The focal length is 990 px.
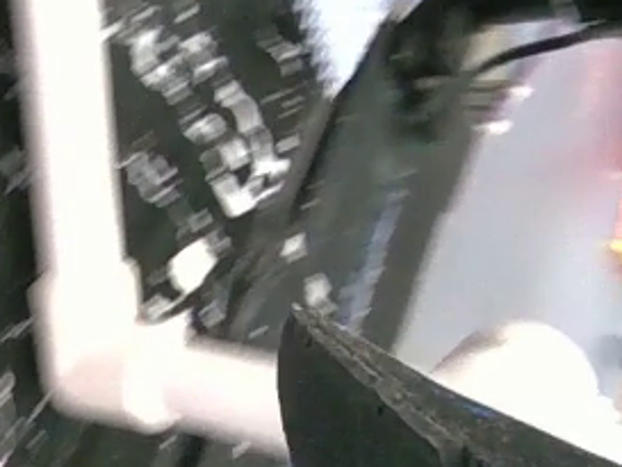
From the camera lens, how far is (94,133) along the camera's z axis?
316 mm

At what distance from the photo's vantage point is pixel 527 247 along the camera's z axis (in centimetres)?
73.3

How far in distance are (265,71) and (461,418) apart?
0.360 metres

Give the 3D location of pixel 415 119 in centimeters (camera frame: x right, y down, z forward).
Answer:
(5.4, -6.3, 57.8)

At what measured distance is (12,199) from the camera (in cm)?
32.1

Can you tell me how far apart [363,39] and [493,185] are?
0.485 metres

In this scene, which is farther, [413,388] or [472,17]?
[472,17]

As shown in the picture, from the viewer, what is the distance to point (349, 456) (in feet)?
0.397

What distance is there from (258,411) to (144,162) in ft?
0.422

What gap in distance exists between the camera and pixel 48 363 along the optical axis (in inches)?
12.80

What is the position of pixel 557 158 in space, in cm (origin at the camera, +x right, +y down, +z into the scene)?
(16.7, -5.4, 77.0)

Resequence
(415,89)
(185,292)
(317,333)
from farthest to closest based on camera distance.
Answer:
(415,89) > (185,292) > (317,333)

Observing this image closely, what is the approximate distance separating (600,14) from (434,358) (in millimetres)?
208

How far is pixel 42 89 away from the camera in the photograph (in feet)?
1.015

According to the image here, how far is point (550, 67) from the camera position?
0.753 m

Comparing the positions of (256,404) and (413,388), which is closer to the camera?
(413,388)

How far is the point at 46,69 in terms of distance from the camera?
308 millimetres

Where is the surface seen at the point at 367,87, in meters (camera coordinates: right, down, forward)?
(0.027, -0.076, 0.535)

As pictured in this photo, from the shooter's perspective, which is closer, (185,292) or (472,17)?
(185,292)

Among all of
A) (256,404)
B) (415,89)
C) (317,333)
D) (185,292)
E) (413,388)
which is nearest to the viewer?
(413,388)

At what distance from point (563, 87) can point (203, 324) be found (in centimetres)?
44.0

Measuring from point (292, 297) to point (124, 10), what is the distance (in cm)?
17.6

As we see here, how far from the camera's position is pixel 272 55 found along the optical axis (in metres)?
0.454
